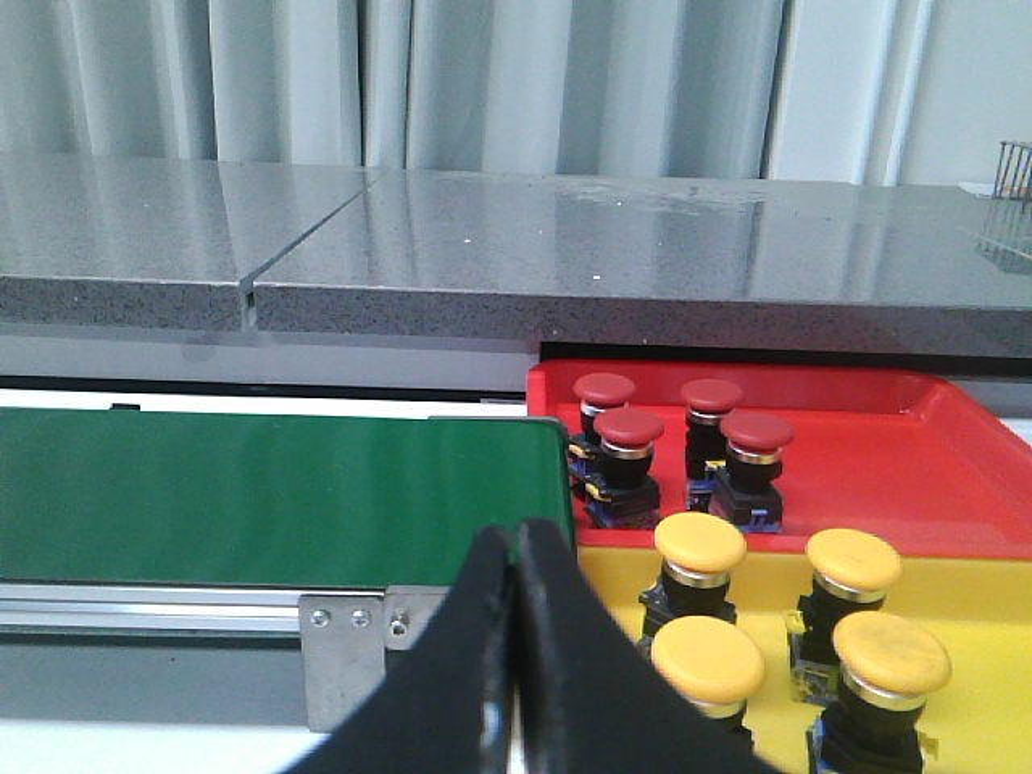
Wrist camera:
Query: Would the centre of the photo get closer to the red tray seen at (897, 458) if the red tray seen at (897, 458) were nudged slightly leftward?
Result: yes
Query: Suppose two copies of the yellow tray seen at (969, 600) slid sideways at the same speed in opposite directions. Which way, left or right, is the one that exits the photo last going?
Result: left
